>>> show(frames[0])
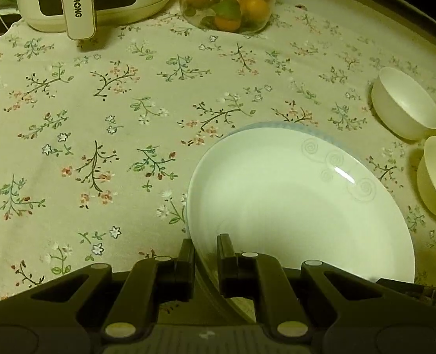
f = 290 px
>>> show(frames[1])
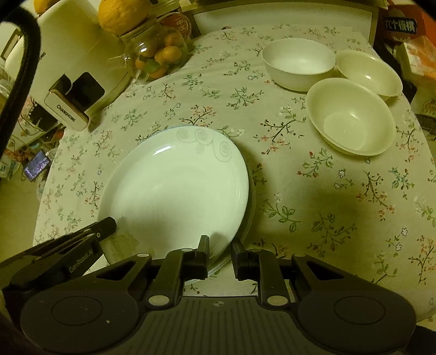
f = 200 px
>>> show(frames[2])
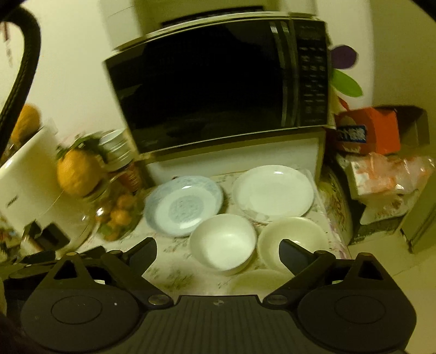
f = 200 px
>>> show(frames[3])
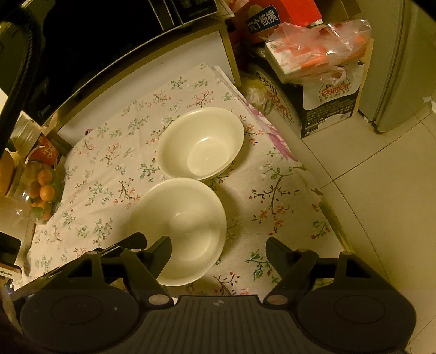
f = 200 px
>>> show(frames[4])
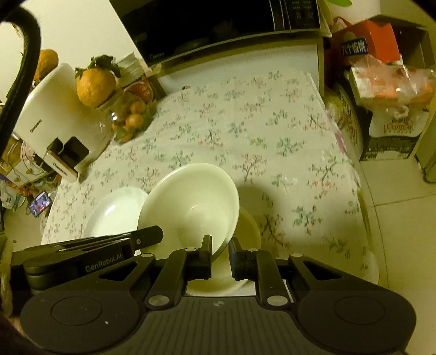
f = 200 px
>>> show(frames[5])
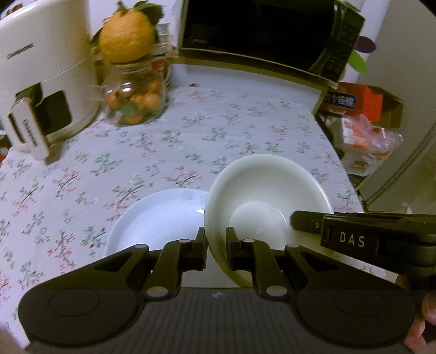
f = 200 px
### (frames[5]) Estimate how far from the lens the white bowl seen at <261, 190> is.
Around 7.1 inches.

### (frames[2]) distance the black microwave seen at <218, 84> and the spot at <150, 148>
My estimate is 9.0 inches.

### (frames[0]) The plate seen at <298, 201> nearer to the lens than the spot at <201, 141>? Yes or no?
Yes

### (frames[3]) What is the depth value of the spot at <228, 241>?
I'd estimate 8.8 inches.

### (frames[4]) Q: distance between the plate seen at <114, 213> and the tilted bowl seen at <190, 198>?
It's about 8.2 inches.

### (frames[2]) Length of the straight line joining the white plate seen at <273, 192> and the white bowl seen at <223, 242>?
approx 7.0 inches

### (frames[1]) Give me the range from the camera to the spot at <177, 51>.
12.6 inches.

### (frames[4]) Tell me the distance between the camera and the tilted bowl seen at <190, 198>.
Roughly 7.9 inches.

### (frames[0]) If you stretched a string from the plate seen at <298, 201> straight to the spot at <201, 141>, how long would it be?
Close to 4.1 inches.

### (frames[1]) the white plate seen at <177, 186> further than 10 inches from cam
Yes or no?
No

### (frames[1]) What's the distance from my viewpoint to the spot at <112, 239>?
7.0 inches or so.

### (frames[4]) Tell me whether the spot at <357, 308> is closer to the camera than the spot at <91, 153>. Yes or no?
Yes

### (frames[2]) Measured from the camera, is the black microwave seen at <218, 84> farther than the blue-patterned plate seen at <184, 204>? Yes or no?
No

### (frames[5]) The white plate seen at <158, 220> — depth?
Estimated at 9.2 inches.

